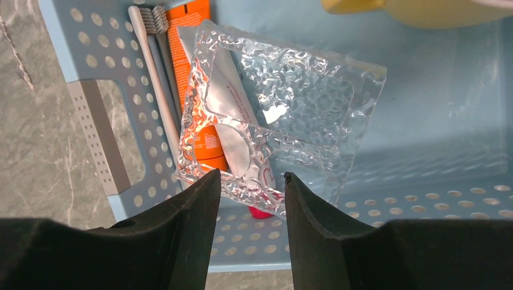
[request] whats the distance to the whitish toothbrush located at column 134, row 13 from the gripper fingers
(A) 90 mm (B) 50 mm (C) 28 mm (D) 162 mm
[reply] D
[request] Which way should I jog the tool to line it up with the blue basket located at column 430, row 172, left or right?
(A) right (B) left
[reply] A
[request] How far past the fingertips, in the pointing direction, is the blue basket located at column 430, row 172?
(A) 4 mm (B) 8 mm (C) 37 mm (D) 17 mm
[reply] C
